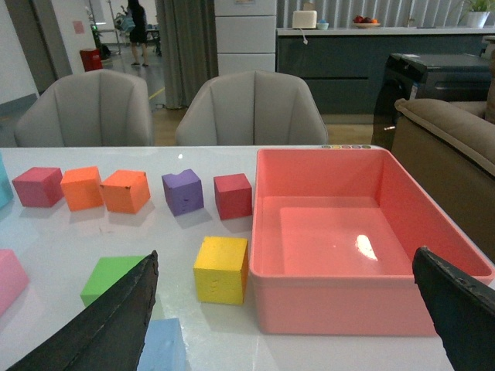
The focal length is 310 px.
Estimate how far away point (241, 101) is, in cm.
104.6
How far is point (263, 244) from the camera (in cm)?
50.5
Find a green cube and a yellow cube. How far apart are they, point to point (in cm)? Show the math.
Green cube: pixel (110, 270), depth ≈ 36.8 cm
Yellow cube: pixel (220, 266), depth ≈ 37.5 cm
Offset in the image plane ≈ 13.2 cm
Depth offset = 37.5 − 36.8 = 0.7 cm
Straight-line distance = √(offset in the image plane² + depth offset²) = √(13.2² + 0.7²) = 13.2 cm
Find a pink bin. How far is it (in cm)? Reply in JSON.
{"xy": [344, 218], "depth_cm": 56.4}
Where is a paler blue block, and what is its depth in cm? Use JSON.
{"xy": [164, 351], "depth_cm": 28.2}
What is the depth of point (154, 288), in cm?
9.8
